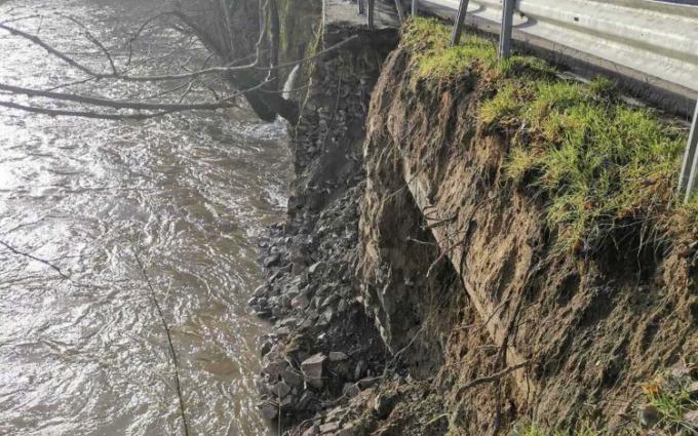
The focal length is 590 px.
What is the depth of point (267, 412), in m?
6.277
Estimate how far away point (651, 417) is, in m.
2.152
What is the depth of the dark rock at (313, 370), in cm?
608.6
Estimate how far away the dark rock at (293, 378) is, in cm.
622.5
